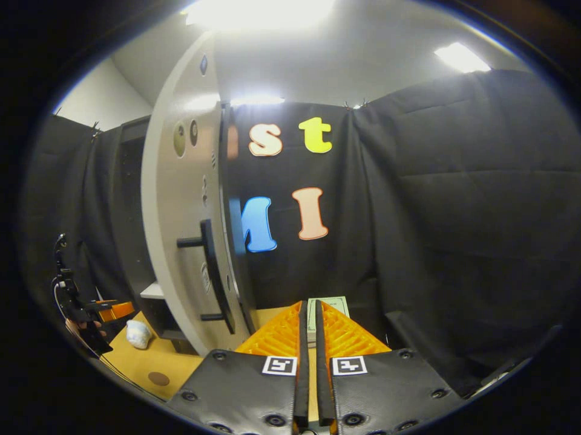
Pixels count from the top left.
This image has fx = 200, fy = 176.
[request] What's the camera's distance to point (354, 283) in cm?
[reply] Point (354, 283) is at a depth of 98.0 cm.
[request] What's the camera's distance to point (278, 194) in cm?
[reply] Point (278, 194) is at a depth of 98.5 cm.
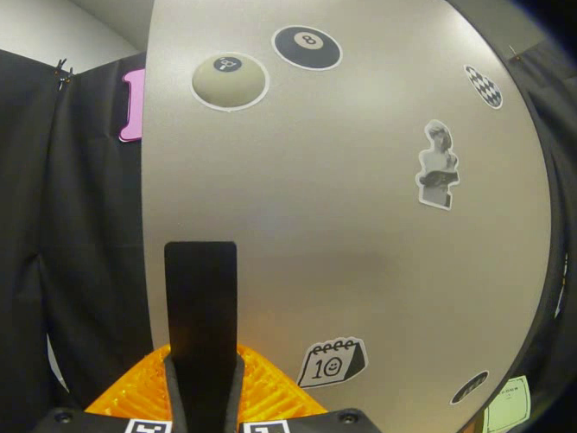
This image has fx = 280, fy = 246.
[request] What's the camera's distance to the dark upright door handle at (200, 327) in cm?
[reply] The dark upright door handle at (200, 327) is at a depth of 10.2 cm.
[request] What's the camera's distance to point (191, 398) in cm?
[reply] Point (191, 398) is at a depth of 9.6 cm.
